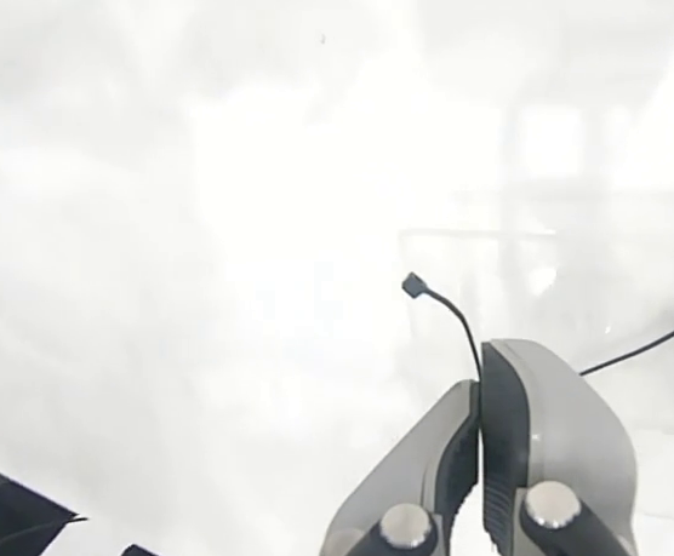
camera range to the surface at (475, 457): 10.1 cm
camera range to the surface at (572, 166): 16.0 cm
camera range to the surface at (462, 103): 17.2 cm
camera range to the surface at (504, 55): 16.1 cm
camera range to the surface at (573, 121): 15.6 cm
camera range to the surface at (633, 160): 15.1 cm
